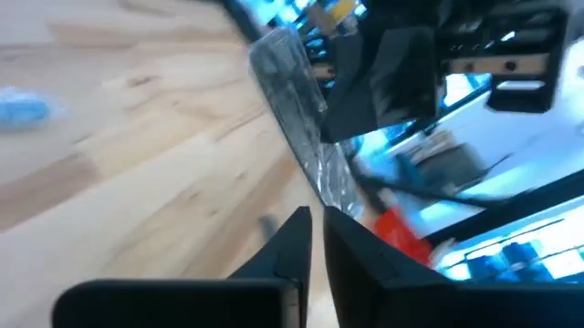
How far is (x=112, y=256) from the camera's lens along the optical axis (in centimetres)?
21.5

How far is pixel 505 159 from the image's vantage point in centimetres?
328.0

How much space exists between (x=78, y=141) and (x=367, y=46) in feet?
0.774

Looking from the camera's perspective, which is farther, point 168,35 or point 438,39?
point 168,35

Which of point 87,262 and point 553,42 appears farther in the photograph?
point 87,262

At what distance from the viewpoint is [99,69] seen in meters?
0.291

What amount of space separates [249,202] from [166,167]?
0.366ft

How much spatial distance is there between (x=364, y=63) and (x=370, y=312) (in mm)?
168

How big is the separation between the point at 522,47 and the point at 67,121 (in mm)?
318

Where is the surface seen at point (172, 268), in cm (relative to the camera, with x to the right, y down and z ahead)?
(-10.2, 8.5, 24.5)

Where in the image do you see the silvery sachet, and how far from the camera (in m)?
(296, 109), 0.151 m

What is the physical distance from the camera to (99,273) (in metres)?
0.203

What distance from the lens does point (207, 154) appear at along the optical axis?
351 millimetres

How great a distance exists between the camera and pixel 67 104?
24.6 centimetres

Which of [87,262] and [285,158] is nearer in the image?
[87,262]

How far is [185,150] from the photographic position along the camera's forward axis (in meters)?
0.326

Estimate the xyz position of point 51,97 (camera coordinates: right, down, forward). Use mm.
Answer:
(-198, -57, 239)

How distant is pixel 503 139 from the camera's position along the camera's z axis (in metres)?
3.284
